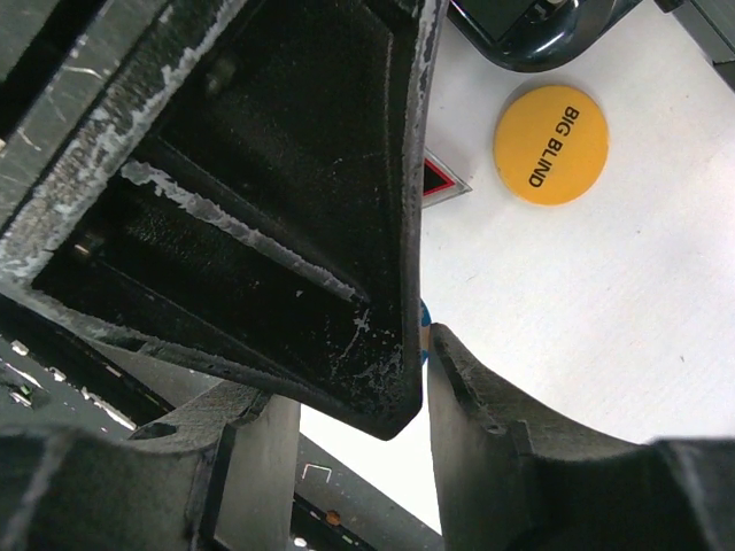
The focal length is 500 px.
How wide must the gripper open to fit around the yellow BIG BLIND button, in centimetres? Digits only.
Answer:
4.8
Tell me the distance between the camera and the yellow BIG BLIND button. Answer in centimetres. Digits only.
Answer:
19.9
